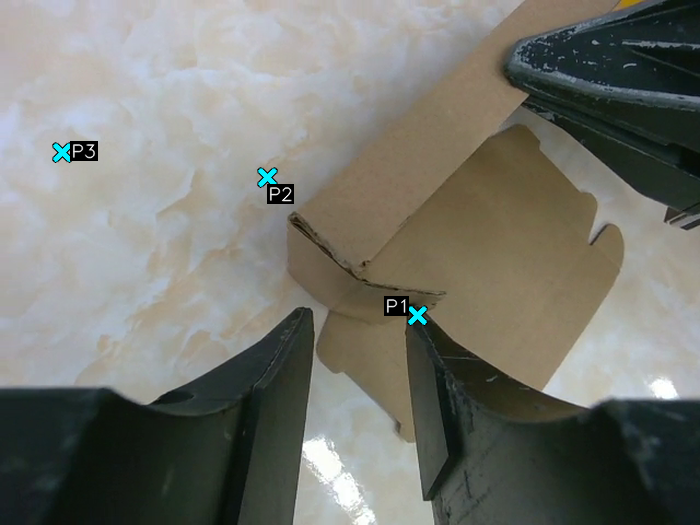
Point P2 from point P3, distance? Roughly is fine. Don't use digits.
Nine centimetres.
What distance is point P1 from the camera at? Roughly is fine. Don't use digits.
Thirteen centimetres.
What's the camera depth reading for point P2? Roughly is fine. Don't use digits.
Twenty centimetres.
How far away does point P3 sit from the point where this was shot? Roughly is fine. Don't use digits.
Eighteen centimetres.
